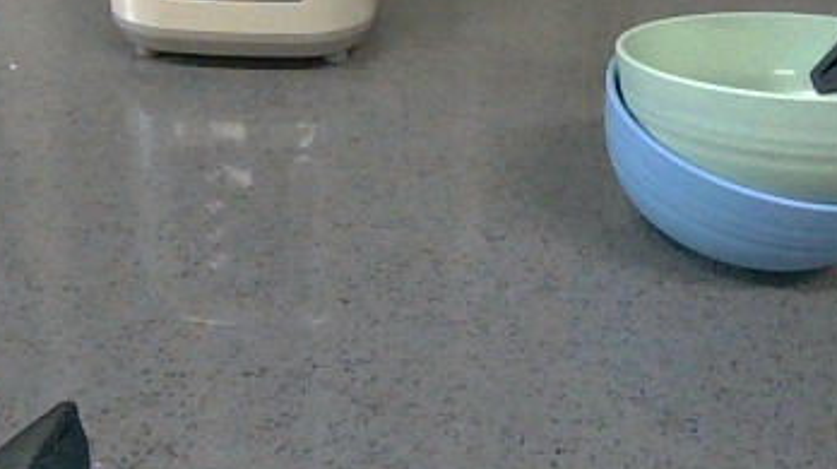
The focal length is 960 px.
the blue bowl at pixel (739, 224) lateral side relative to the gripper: right
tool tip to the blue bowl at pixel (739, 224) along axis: 23.7 centimetres
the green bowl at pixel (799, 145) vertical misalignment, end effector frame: 7.3 centimetres down
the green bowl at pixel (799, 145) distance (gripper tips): 28.3 centimetres
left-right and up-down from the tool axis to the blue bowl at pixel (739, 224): 12.3 centimetres right, 10.6 centimetres down
